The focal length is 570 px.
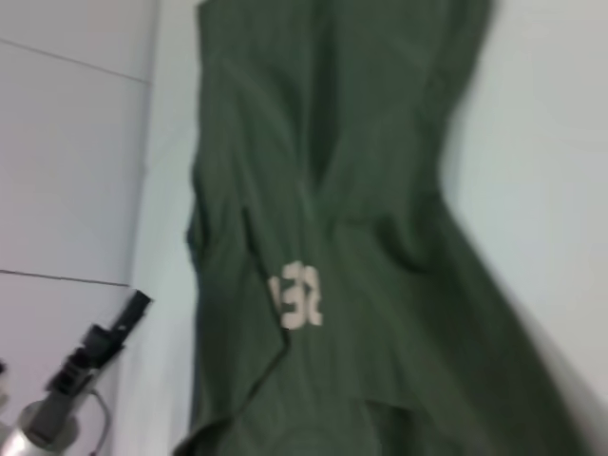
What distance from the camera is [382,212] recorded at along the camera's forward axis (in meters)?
0.367

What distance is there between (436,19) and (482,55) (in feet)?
0.172

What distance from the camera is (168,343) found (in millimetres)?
743

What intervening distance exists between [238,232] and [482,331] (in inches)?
13.42

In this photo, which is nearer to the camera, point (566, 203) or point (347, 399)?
point (566, 203)

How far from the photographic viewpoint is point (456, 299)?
0.989 feet

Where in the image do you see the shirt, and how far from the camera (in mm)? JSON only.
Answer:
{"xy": [333, 237], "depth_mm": 413}

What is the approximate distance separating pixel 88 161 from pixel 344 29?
2.247 ft

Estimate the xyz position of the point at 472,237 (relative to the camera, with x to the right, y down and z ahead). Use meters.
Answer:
(0.089, 0.004, 0.314)

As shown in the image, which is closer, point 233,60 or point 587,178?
point 587,178

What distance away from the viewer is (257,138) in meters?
0.584

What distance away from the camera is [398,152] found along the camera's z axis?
37.1 centimetres

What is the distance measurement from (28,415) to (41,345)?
0.428 meters

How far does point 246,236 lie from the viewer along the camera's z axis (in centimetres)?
56.6

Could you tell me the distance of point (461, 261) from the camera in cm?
30.9

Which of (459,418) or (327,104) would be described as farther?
(327,104)

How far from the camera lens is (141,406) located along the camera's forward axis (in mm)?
806

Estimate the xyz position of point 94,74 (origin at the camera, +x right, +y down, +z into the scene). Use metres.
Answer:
(-0.394, -0.286, 1.066)
